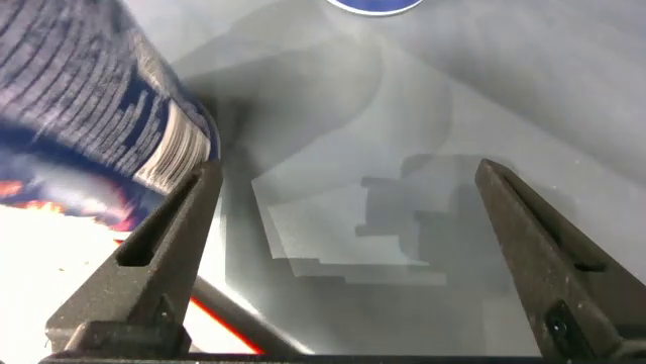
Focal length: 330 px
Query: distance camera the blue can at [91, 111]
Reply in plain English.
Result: The camera depth at the blue can at [91, 111] is 3.1 inches.
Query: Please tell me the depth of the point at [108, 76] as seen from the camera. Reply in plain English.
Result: The estimated depth of the point at [108, 76] from the camera is 3.2 inches.
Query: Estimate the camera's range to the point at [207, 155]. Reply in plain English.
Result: The image puts the point at [207, 155] at a depth of 5.3 inches.
